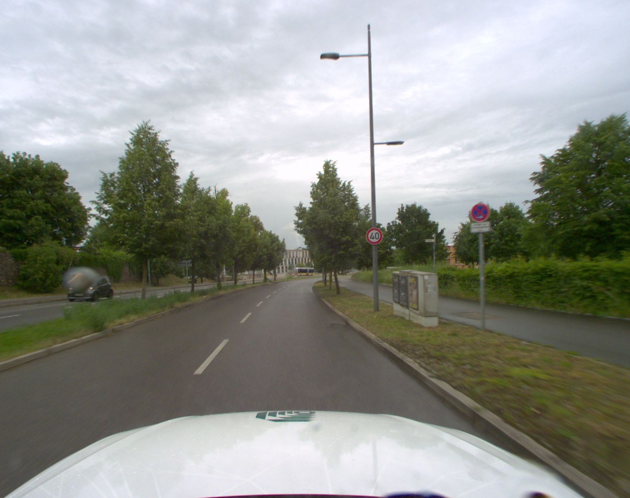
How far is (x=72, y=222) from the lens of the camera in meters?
33.0

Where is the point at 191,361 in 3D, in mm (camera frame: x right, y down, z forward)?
(-2204, 1950, 6107)

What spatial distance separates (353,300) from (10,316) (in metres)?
15.3

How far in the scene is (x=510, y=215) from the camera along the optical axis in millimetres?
48539

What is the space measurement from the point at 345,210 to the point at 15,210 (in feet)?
90.4

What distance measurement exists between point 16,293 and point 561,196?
3607cm

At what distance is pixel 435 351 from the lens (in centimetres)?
639

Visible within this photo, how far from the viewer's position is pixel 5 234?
27.6 metres

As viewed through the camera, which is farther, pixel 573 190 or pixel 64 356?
pixel 573 190

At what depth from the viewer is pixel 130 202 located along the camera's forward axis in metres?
14.1

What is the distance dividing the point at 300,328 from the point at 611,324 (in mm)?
7178

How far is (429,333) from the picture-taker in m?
8.44

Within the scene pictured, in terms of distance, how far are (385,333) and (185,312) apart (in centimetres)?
892

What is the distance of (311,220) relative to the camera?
21.7m

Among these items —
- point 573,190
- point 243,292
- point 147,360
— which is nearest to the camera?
point 147,360

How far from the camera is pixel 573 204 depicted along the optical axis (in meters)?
23.2

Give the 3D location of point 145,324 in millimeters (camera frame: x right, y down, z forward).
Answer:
(-5427, 2352, 10959)

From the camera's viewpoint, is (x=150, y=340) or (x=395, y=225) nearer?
(x=150, y=340)

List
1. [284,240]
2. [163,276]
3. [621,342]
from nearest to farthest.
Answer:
[621,342] → [163,276] → [284,240]

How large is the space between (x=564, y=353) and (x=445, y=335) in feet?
8.11

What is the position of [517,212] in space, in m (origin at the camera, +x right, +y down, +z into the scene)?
(23.45, -4.11, 45.87)

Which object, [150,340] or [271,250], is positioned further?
[271,250]

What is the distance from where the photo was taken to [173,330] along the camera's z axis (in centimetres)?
981
